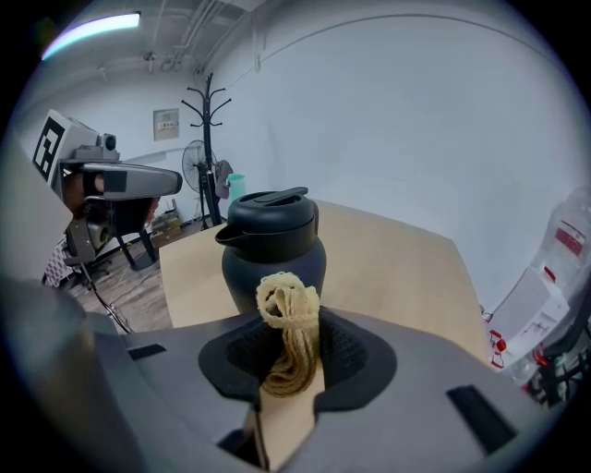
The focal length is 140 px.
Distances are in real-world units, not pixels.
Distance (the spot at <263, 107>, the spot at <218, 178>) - 877 mm
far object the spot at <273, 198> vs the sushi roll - no sushi roll visible
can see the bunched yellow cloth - yes
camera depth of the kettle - 122 mm
